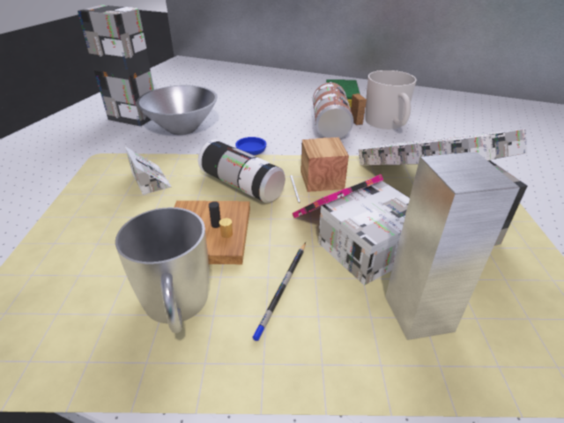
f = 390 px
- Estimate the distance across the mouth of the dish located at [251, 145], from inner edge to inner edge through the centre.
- ~1.9 inches
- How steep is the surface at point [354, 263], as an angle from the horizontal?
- ~90 deg
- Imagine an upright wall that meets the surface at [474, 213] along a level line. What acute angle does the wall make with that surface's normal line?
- ~90 deg
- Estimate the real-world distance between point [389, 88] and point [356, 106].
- ~2.8 inches
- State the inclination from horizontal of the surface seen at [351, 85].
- ~0 deg
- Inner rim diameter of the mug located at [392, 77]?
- ~3.3 inches
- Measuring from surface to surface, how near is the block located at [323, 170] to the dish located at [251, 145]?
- ~3.3 inches
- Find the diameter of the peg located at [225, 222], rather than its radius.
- ~0.6 inches
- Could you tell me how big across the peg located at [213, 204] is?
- ~0.5 inches
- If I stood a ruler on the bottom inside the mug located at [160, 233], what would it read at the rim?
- ~3.4 inches
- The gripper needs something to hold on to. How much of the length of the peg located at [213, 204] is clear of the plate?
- ~1.3 inches
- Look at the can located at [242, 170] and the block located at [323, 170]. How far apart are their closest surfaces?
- ~1.3 inches
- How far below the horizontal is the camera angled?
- ~37 deg
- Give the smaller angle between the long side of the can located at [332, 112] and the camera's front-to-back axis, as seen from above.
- ~0 deg
